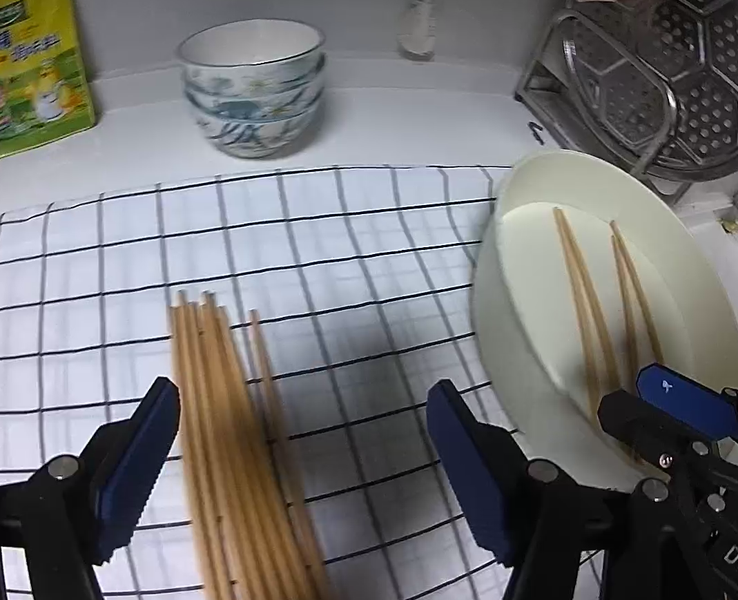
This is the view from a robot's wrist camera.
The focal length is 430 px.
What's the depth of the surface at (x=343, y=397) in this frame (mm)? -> 259 mm
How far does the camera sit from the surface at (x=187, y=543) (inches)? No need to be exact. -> 7 in
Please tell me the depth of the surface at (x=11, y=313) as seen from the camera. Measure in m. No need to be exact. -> 0.22 m
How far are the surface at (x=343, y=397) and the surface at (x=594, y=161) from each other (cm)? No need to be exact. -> 31 cm
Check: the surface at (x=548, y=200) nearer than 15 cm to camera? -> no
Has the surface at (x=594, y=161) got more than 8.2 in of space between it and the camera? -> yes
